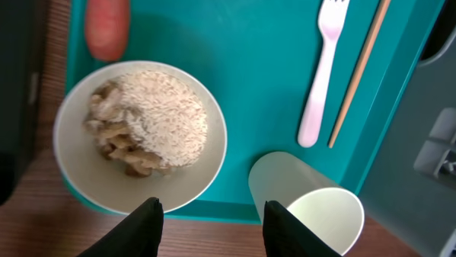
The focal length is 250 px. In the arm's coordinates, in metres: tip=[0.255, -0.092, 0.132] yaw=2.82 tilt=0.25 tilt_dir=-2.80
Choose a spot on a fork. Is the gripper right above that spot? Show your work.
Fork: at (332, 14)
Spot straight below the gripper: (184, 123)
Gap right in the image ≈ 0.130 m
Gap up in the image ≈ 0.088 m
Image right, in the arm's axes = (cos(yaw), sin(yaw)) = (cos(2.82), sin(2.82)) = (-0.949, 0.316)
Image up, in the arm's axes = (-sin(yaw), cos(yaw)) = (-0.316, -0.949)
Move = gap right × image right + gap up × image up = 0.130 × (-0.949, 0.316) + 0.088 × (-0.316, -0.949) = (-0.151, -0.042) m
Target = tip + move = (0.255, -0.092) + (-0.151, -0.042) = (0.104, -0.134) m
Distance to move = √((-0.151)² + (-0.042)²) = 0.157 m
Lined up (within 0.02 m)? 0.157 ≥ 0.02, so no
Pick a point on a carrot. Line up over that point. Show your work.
Carrot: at (107, 19)
Spot straight below the gripper: (184, 123)
Gap right in the image ≈ -0.051 m
Gap up in the image ≈ 0.077 m
Image right, in the arm's axes = (cos(yaw), sin(yaw)) = (cos(2.82), sin(2.82)) = (-0.949, 0.316)
Image up, in the arm's axes = (-sin(yaw), cos(yaw)) = (-0.316, -0.949)
Move = gap right × image right + gap up × image up = -0.051 × (-0.949, 0.316) + 0.077 × (-0.316, -0.949) = (0.024, -0.089) m
Target = tip + move = (0.255, -0.092) + (0.024, -0.089) = (0.279, -0.181) m
Distance to move = √(0.024² + (-0.089)²) = 0.092 m
Lined up to begin with (within 0.02 m)? 0.092 ≥ 0.02, so no
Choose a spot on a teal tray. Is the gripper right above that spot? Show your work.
Teal tray: at (234, 33)
Spot straight below the gripper: (184, 123)
Gap right in the image ≈ 0.045 m
Gap up in the image ≈ 0.071 m
Image right, in the arm's axes = (cos(yaw), sin(yaw)) = (cos(2.82), sin(2.82)) = (-0.949, 0.316)
Image up, in the arm's axes = (-sin(yaw), cos(yaw)) = (-0.316, -0.949)
Move = gap right × image right + gap up × image up = 0.045 × (-0.949, 0.316) + 0.071 × (-0.316, -0.949) = (-0.065, -0.053) m
Target = tip + move = (0.255, -0.092) + (-0.065, -0.053) = (0.190, -0.145) m
Distance to move = √((-0.065)² + (-0.053)²) = 0.084 m
Lined up (within 0.02 m)? 0.084 ≥ 0.02, so no
